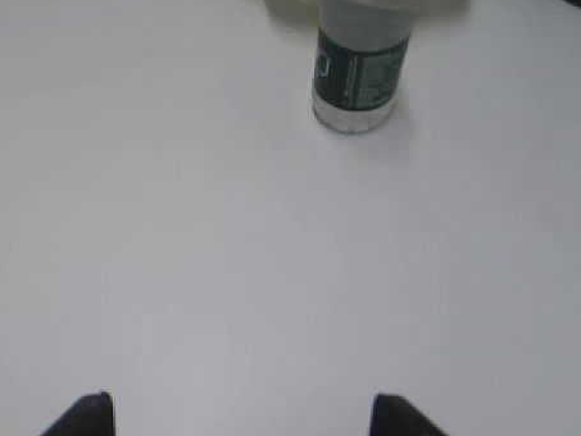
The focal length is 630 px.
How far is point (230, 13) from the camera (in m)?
0.515
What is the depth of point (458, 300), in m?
0.384
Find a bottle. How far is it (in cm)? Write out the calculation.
Location: (366, 21)
Endpoints: (318, 53), (403, 61)
Size in pixels = √((403 − 318)² + (61 − 53)²) = 85 px
Real size ≈ 5.4 cm
Distance from the camera = focal length × real size ÷ size in pixels = 630 × 5.4 ÷ 85 = 40.0 cm
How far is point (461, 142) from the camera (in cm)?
44.1
